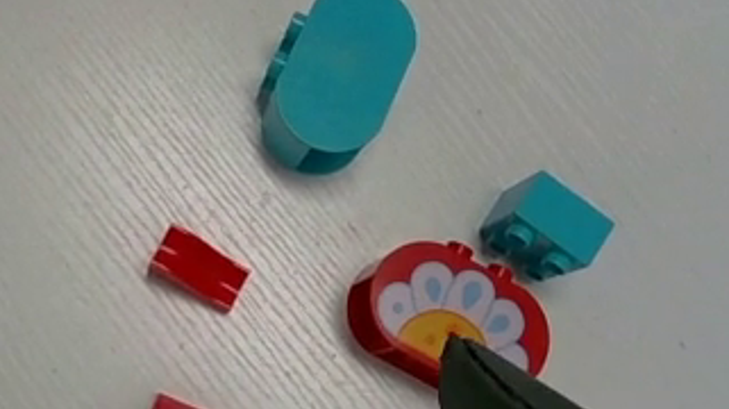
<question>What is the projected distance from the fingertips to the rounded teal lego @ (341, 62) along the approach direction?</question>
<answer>15.8 centimeters</answer>
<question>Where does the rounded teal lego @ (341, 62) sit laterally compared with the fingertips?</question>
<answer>4.0 centimeters right</answer>
